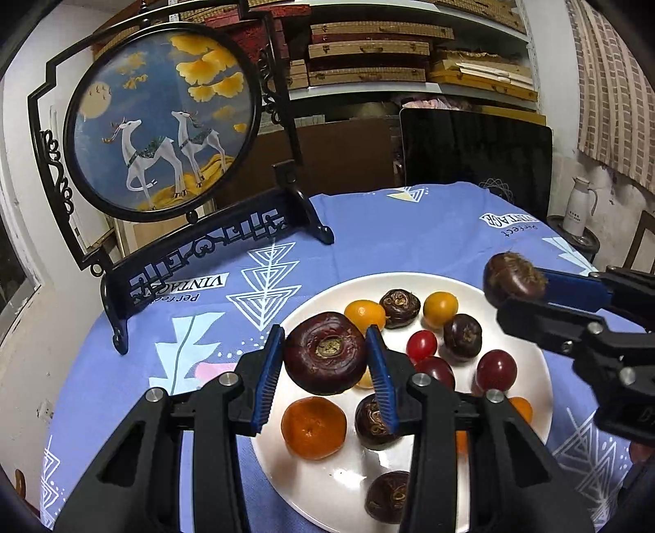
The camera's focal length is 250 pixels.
> how wide the dark round fruit at <324, 348> is? A rough figure will do.
Approx. 39 mm.
> How far is it from the brown chestnut at <401, 306> over to the dark round fruit at <324, 348>? A rough figure will do.
Approx. 151 mm.
> distance camera the brown chestnut at <401, 306>
A rough figure will do.
Approx. 241 mm.
